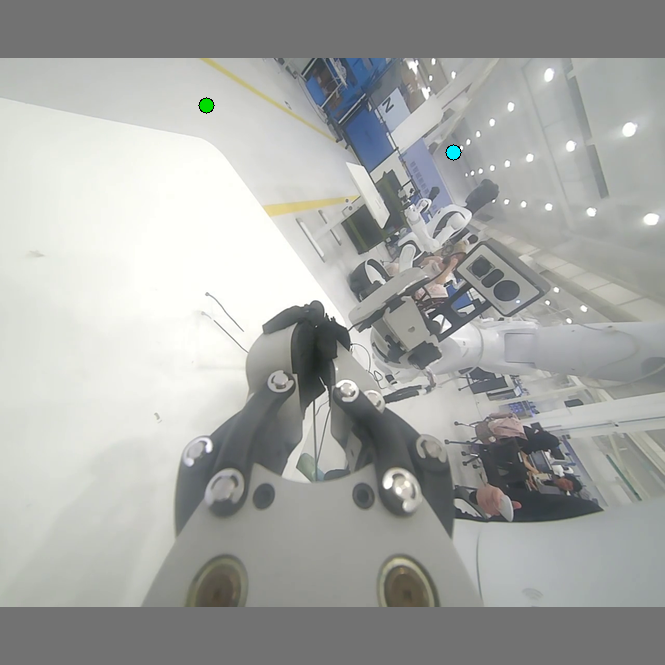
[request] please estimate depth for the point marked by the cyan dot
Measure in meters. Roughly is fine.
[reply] Its depth is about 5.8 m.
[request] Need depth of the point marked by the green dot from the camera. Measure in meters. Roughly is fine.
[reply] 1.9 m or so.
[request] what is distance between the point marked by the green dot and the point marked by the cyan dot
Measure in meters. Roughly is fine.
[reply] Somewhere around 6.3 m.
